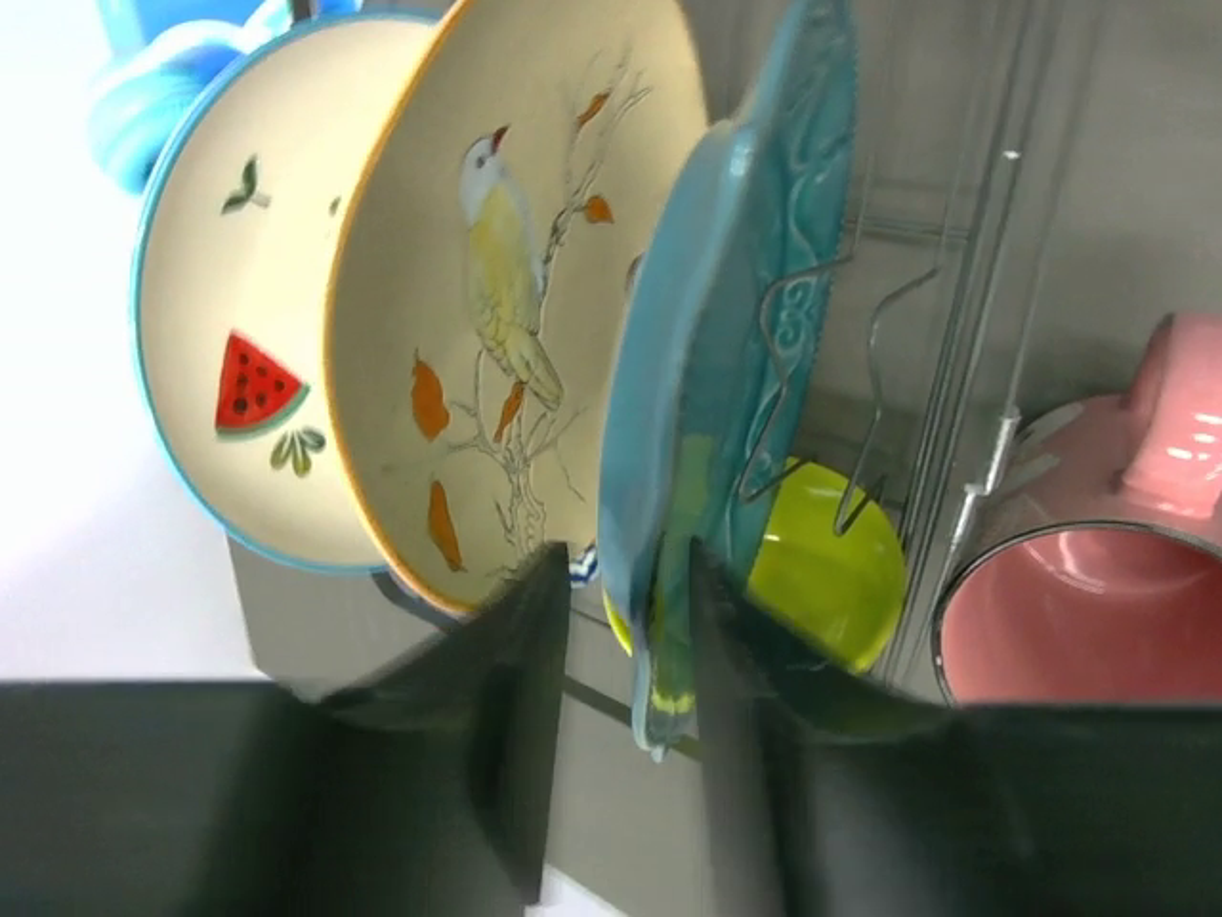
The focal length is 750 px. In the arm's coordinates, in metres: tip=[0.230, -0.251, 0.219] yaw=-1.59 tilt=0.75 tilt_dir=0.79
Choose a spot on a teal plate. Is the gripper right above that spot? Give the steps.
Teal plate: pixel (673, 449)
Where the gripper would land: (625, 555)
Offset right in the image ≈ 0.012 m
Offset up in the image ≈ 0.025 m
Image right, in the arm's axes = (cos(yaw), sin(yaw)) = (cos(-1.59), sin(-1.59)) = (-0.019, -1.000)
Image up, in the arm's axes = (-sin(yaw), cos(yaw)) = (1.000, -0.019)
Move = offset right × image right + offset up × image up = 0.012 × (-0.019, -1.000) + 0.025 × (1.000, -0.019) = (0.025, -0.012) m
Goal = tip + move = (0.230, -0.251) + (0.025, -0.012) = (0.255, -0.263) m
Length of the move = √(0.025² + (-0.012)²) = 0.028 m
Lined up (within 0.02 m)? 0.028 ≥ 0.02, so no
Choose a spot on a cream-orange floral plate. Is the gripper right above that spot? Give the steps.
Cream-orange floral plate: pixel (541, 138)
Where the gripper would land: (625, 555)
Offset right in the image ≈ -0.079 m
Offset up in the image ≈ 0.081 m
Image right, in the arm's axes = (cos(yaw), sin(yaw)) = (cos(-1.59), sin(-1.59)) = (-0.019, -1.000)
Image up, in the arm's axes = (-sin(yaw), cos(yaw)) = (1.000, -0.019)
Move = offset right × image right + offset up × image up = -0.079 × (-0.019, -1.000) + 0.081 × (1.000, -0.019) = (0.083, 0.077) m
Goal = tip + move = (0.230, -0.251) + (0.083, 0.077) = (0.313, -0.174) m
Length of the move = √(0.083² + 0.077²) = 0.113 m
Lined up (within 0.02 m)? 0.113 ≥ 0.02, so no
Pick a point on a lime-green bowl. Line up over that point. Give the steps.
Lime-green bowl: pixel (833, 587)
Where the gripper would land: (625, 555)
Offset right in the image ≈ -0.001 m
Offset up in the image ≈ -0.079 m
Image right, in the arm's axes = (cos(yaw), sin(yaw)) = (cos(-1.59), sin(-1.59)) = (-0.019, -1.000)
Image up, in the arm's axes = (-sin(yaw), cos(yaw)) = (1.000, -0.019)
Move = offset right × image right + offset up × image up = -0.001 × (-0.019, -1.000) + (-0.079) × (1.000, -0.019) = (-0.079, 0.003) m
Goal = tip + move = (0.230, -0.251) + (-0.079, 0.003) = (0.151, -0.248) m
Length of the move = √((-0.079)² + 0.003²) = 0.079 m
Lined up before moving (within 0.02 m)? 0.079 ≥ 0.02, so no
